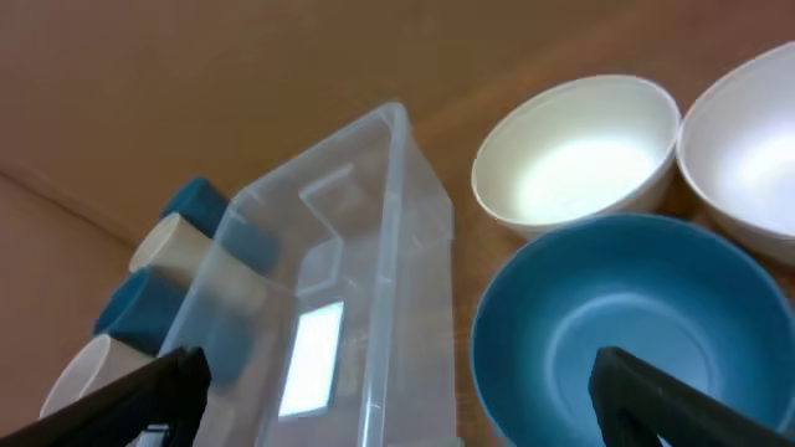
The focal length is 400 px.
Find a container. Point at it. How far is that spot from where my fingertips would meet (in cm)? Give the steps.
Where the fingertips would meet: at (393, 369), depth: about 9.5 cm
Container: at (352, 205), depth: about 51.3 cm
Ahead = object depth - fingertip depth = 51.3 - 9.5 = 41.8 cm
Right of the fingertips: about -5.3 cm
Down from the fingertips: about -5.6 cm
Total distance = sqrt(ahead^2 + right^2 + down^2) = sqrt(41.8^2 + (-5.3)^2 + (-5.6)^2) = 42.5 cm
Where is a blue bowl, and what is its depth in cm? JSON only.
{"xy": [630, 281], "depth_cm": 28.8}
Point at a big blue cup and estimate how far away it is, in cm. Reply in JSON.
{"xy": [142, 308], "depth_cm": 43.9}
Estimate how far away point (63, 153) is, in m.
0.81
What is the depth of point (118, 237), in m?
1.01
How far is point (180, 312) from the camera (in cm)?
42.2
